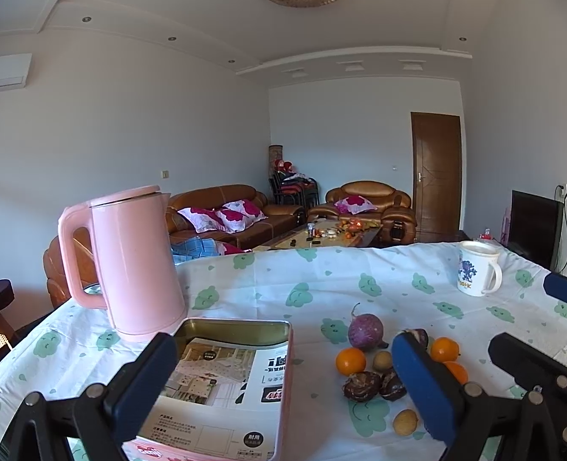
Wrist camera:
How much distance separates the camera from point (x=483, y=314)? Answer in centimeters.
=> It's 34.6 cm away.
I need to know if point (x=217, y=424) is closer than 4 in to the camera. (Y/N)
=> N
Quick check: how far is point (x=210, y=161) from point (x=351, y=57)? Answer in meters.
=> About 2.626 m apart.
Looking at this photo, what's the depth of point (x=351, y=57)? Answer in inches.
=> It's 126.4 in away.
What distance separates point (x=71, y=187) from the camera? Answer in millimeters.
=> The depth is 1756 mm.
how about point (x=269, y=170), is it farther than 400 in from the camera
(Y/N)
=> N
